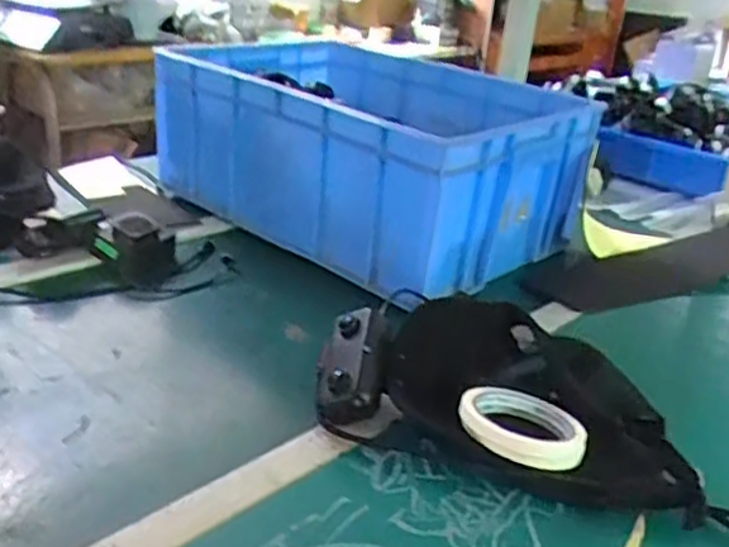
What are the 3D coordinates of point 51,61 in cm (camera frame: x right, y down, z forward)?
(-78.4, -53.0, 191.1)

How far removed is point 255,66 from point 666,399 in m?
0.675

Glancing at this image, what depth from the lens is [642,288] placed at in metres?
1.026

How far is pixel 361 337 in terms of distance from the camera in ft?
2.074

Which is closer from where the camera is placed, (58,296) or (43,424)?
(43,424)

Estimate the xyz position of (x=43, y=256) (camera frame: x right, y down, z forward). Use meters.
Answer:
(-0.352, -0.019, 0.838)

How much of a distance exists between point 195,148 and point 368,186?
11.42 inches

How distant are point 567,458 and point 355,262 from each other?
387 mm

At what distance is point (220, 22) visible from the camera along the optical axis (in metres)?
2.295

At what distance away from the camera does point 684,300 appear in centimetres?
82.5

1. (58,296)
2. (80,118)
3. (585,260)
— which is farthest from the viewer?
(80,118)

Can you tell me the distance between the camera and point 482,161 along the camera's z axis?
0.823 m

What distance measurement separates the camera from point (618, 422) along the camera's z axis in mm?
596

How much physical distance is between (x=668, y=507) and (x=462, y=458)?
151mm

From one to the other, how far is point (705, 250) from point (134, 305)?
714mm

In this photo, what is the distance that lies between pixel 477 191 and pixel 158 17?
1.821 metres

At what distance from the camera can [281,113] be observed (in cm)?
87.6

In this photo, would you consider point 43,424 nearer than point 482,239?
Yes

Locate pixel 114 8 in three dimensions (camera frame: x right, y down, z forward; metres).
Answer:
(-0.687, -0.728, 2.099)

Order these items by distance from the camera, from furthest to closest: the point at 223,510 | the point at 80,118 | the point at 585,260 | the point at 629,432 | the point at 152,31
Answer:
the point at 152,31 → the point at 80,118 → the point at 585,260 → the point at 629,432 → the point at 223,510

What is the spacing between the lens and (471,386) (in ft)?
2.084

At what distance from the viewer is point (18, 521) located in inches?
20.46

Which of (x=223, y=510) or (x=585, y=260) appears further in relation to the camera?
(x=585, y=260)
